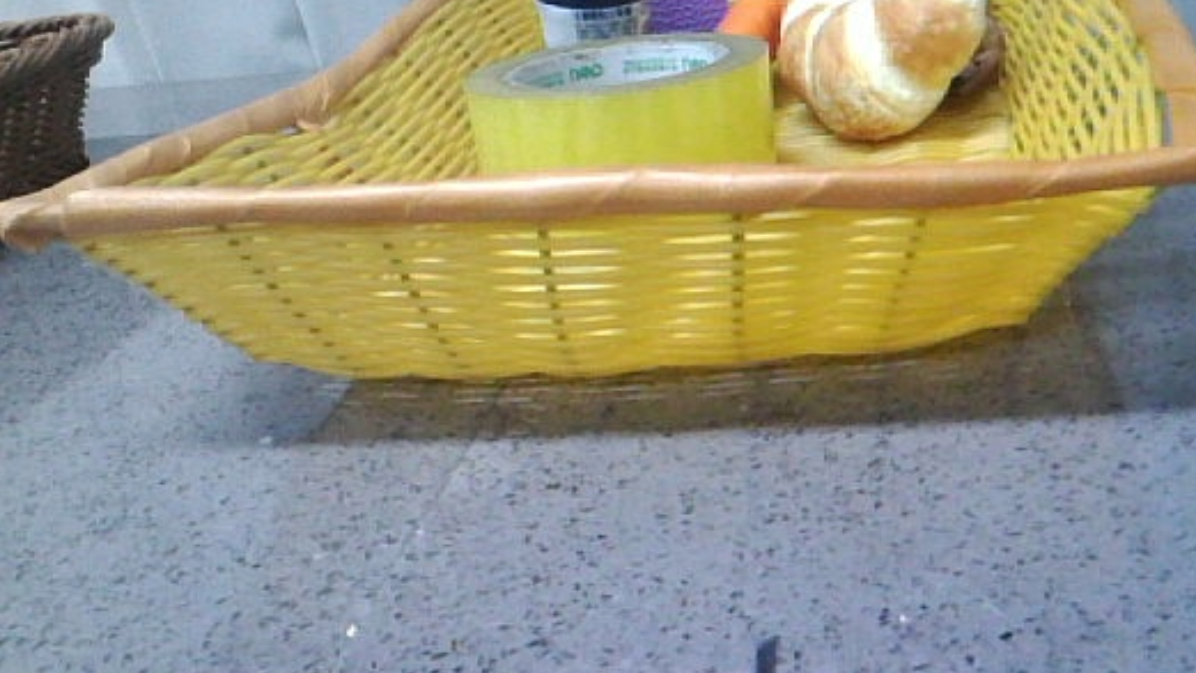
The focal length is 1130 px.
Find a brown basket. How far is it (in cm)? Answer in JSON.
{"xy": [47, 56], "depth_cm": 52.2}
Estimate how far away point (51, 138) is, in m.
0.550
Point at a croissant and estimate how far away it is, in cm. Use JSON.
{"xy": [873, 56], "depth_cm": 44.1}
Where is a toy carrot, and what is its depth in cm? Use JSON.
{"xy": [756, 12], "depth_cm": 50.5}
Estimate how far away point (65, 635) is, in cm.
25.2
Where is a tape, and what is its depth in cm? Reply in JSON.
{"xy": [669, 97], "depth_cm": 37.0}
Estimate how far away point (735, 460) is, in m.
0.284
